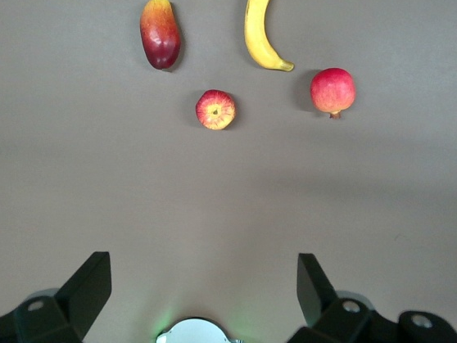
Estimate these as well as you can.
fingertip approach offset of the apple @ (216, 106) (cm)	40.3
